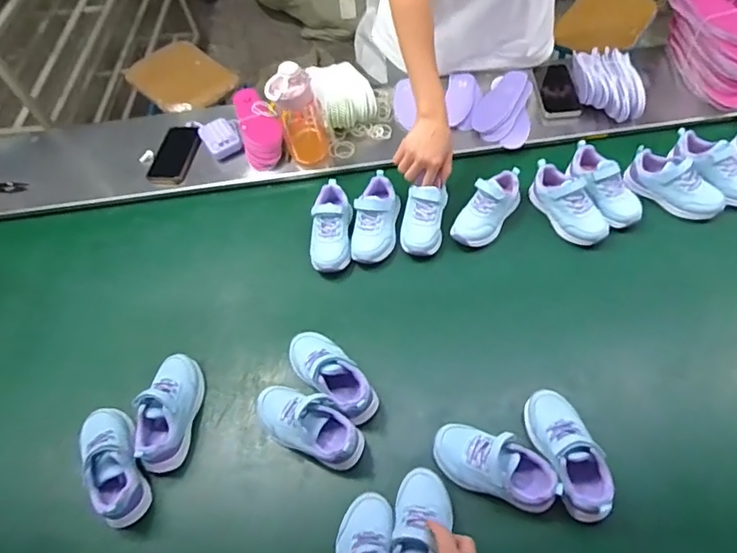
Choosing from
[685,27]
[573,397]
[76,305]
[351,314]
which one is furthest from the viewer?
[76,305]

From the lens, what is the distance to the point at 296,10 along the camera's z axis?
7.212 feet

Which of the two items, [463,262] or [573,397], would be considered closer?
[573,397]

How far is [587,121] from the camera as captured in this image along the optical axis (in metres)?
1.025

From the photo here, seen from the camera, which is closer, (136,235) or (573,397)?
(573,397)

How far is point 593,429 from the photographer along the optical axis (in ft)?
2.423

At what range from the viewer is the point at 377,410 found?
2.606ft

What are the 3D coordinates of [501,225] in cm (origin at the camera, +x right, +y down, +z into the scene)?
(24.2, -9.3, 94.1)

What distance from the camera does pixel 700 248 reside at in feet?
2.759

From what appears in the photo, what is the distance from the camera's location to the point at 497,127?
3.374 feet

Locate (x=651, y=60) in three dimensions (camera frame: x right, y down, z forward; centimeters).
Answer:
(63.2, -48.2, 112.4)

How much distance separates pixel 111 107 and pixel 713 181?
6.291ft

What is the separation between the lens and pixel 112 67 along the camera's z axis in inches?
75.50

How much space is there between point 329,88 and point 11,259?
738mm

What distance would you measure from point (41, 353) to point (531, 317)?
1132 mm

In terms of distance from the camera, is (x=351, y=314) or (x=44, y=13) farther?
(x=44, y=13)

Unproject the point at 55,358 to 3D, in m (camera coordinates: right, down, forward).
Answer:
(-0.737, 0.192, 1.320)

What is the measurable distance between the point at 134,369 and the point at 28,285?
28.8 centimetres

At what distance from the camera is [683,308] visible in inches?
31.18

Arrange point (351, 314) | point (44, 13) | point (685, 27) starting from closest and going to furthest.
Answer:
point (351, 314)
point (685, 27)
point (44, 13)

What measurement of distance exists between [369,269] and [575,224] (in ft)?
1.183

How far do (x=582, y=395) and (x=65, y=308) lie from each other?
1.096 m

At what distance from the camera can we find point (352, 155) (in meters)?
1.060
